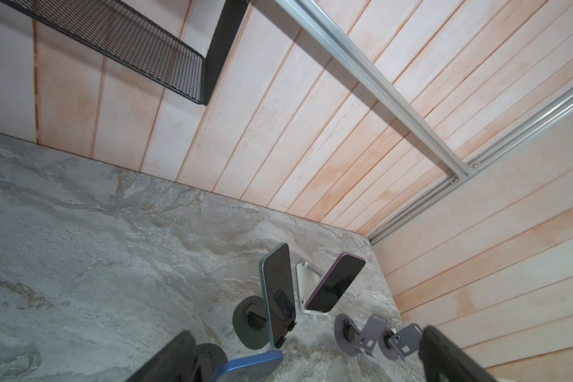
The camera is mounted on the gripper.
- farther object (the purple phone | the black stand @ (249,316)): the purple phone
- the purple phone length estimate: 14.7 cm
